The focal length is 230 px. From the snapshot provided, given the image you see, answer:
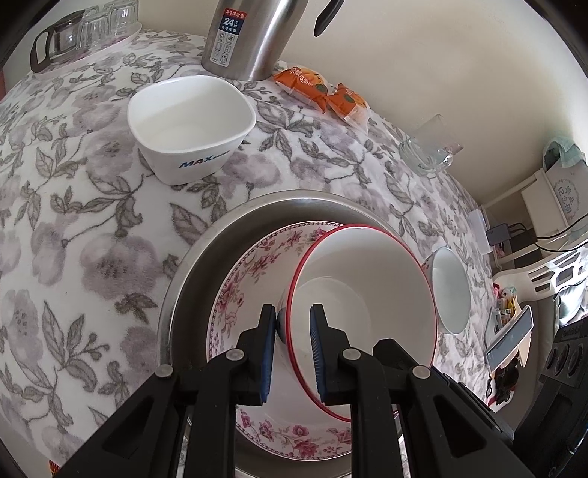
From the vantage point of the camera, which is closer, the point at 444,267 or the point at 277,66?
the point at 444,267

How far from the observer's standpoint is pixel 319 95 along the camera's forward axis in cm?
30.6

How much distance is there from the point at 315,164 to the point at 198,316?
0.23m

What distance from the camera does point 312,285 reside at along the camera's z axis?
16.3cm

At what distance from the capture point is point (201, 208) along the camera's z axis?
0.651 feet

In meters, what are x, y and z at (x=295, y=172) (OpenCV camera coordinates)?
(0.002, -0.078, 0.261)

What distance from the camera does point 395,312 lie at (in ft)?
0.52

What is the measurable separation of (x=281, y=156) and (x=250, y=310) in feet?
0.60

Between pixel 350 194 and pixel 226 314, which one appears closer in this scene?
pixel 226 314

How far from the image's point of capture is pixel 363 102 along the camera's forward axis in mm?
333

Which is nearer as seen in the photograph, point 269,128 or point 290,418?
point 290,418

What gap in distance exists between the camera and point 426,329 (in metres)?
0.14

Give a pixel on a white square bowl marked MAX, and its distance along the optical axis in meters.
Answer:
(190, 125), 0.222 meters

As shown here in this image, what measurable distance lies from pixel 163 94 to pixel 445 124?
0.45m

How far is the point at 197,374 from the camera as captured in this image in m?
0.07

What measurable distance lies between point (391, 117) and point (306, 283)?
50.6cm

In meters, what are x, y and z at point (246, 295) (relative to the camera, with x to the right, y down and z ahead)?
(-0.032, 0.038, 0.150)

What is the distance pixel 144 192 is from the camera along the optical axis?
0.18 m

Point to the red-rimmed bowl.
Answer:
[360, 313]
